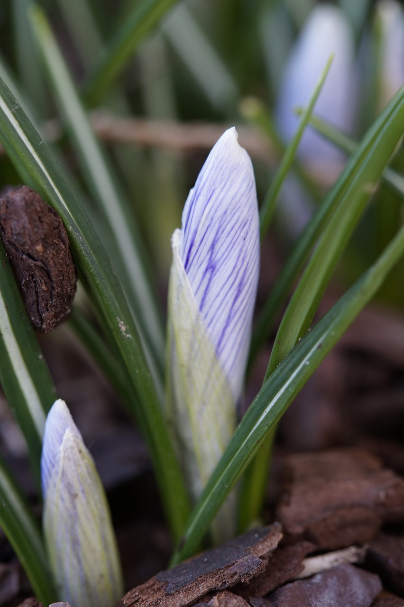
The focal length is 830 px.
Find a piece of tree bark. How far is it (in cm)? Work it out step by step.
Position in the image: (276, 570)
Edge pixels: (243, 596), (313, 544)
Apparent span = √((313 - 243)² + (596 - 544)²) = 87 px
Physical span ≈ 1.2 cm
Depth = focal length · physical span / apparent span = 830 · 1.2 / 87 = 11.4 cm
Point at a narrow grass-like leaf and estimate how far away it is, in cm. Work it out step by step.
Position in the image: (103, 191)
Edge pixels: (36, 6), (160, 370)
Apparent span = √((160 - 36)² + (370 - 6)²) = 385 px
Physical span ≈ 6.7 cm
Depth = focal length · physical span / apparent span = 830 · 6.7 / 385 = 14.4 cm
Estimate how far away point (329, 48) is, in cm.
17.1
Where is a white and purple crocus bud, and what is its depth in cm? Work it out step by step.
Position in the image: (212, 310)
Edge pixels: (218, 538), (227, 131)
Apparent span = √((227 - 218)² + (538 - 131)²) = 407 px
Physical span ≈ 5.7 cm
Depth = focal length · physical span / apparent span = 830 · 5.7 / 407 = 11.6 cm
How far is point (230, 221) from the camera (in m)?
0.11
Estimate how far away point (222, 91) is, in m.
0.19
